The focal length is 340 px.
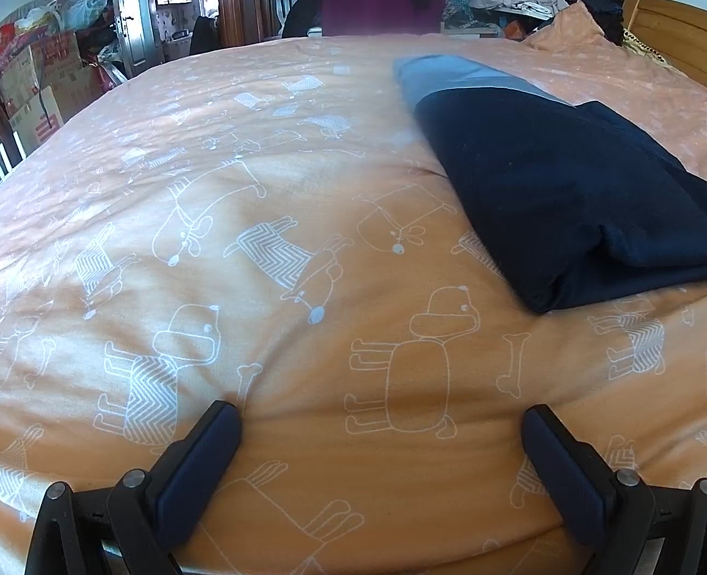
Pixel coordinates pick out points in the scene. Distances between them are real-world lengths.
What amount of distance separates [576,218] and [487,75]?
0.832 ft

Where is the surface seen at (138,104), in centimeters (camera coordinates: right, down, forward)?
(-37.4, -31.9, 42.3)

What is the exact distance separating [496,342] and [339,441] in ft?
0.195

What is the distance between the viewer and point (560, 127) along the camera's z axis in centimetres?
17.7

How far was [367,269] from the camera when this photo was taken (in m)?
0.122

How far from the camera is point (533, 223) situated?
0.118m

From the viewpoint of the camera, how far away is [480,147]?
0.547ft

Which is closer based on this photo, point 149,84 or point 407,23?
point 149,84

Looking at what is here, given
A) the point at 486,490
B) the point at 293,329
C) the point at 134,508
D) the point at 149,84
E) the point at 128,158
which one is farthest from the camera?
the point at 149,84

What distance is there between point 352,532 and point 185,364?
0.236 ft

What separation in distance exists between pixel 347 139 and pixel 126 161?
20.2cm

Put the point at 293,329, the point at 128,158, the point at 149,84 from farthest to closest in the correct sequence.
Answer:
the point at 149,84 > the point at 128,158 > the point at 293,329

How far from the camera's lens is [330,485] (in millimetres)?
76

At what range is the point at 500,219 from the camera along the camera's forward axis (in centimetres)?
13.0

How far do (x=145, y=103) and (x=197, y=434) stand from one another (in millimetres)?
580

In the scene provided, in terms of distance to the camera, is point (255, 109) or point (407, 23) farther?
point (407, 23)

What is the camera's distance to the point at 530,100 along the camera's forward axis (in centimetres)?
21.1

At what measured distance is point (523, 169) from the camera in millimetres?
144

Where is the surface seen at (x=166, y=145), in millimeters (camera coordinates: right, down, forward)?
(-166, -126, 242)

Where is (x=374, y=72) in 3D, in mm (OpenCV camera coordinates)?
(21, -274, 361)

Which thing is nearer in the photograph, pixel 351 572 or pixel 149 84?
pixel 351 572

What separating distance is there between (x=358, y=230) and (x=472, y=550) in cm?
12.0

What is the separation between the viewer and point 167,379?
9.4 centimetres
